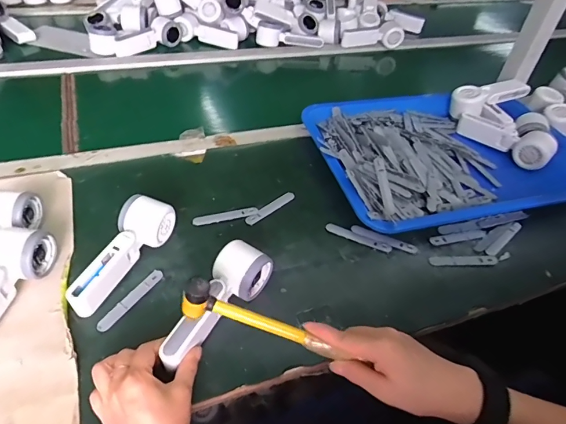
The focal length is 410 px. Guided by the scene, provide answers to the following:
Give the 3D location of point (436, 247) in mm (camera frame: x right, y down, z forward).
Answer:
(222, 52, 597)

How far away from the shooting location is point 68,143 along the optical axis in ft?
2.277

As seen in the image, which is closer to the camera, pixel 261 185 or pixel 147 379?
pixel 147 379

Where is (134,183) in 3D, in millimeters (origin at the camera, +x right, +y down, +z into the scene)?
(-233, -44, 631)

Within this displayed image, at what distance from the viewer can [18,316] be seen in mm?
451

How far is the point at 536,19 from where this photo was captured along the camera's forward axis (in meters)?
0.811

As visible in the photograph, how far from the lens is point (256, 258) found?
0.484 metres

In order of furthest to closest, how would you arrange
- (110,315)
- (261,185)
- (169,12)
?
(169,12), (261,185), (110,315)

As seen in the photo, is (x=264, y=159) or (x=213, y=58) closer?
(x=264, y=159)

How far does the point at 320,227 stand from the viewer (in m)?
0.594

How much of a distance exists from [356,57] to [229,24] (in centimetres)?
35.3

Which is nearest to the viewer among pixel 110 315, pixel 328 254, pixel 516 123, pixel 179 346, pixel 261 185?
pixel 179 346

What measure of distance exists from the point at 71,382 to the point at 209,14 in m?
0.890

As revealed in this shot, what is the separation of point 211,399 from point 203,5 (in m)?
0.940

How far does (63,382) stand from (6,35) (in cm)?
88.4

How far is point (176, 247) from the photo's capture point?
21.66 inches

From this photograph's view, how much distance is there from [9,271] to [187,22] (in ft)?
2.536

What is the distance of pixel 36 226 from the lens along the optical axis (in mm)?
532

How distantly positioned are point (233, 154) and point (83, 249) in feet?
0.944

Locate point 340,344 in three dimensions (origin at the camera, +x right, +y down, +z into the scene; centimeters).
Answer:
(5.5, 12.7, 39.2)

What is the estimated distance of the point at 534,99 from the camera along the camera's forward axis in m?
0.879

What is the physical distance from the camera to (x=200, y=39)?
1.042 m

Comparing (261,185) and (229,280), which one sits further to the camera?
(261,185)
